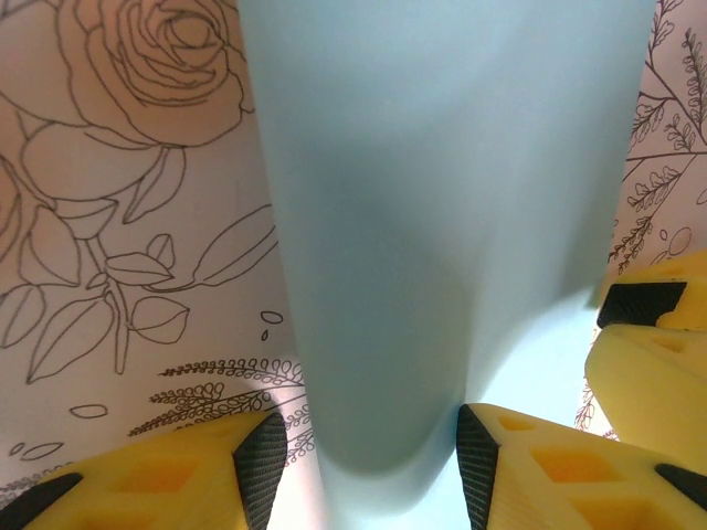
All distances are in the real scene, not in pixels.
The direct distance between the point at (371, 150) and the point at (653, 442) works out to 7.7 cm.
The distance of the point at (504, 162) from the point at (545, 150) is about 1.1 cm.
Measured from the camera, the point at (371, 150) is 7.1 cm away.
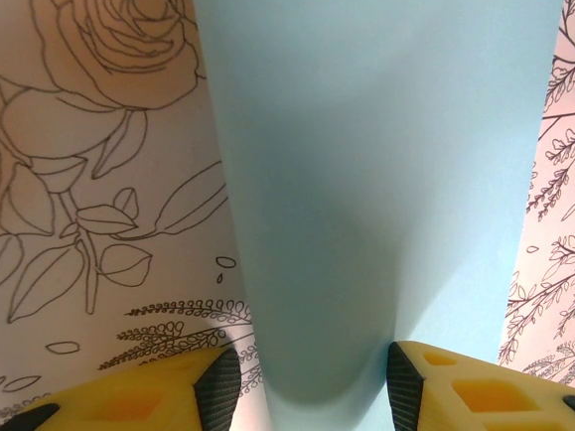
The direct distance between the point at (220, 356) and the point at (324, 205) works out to 4.0 cm.
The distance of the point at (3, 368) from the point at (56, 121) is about 4.8 cm.
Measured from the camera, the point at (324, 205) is 8.1 cm away.
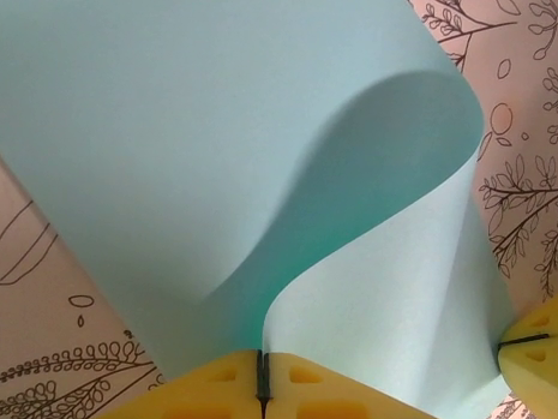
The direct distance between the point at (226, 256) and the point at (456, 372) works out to 8.4 cm.
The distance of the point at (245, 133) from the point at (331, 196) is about 2.6 cm.
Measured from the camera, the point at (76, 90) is 8.2 cm away.
